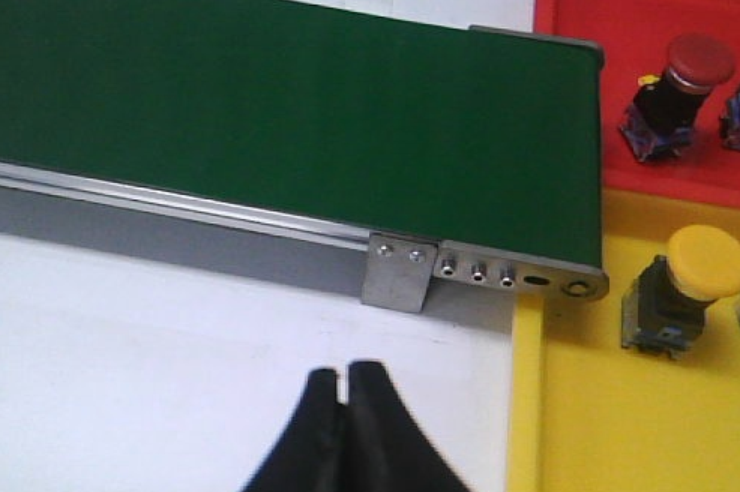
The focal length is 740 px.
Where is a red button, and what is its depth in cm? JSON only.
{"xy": [700, 59], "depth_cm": 41.0}
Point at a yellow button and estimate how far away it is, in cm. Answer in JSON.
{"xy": [710, 267], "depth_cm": 33.5}
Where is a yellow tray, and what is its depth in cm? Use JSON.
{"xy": [667, 477], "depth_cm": 35.6}
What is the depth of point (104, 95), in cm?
38.9
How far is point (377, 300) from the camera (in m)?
0.40
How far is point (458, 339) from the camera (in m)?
0.40
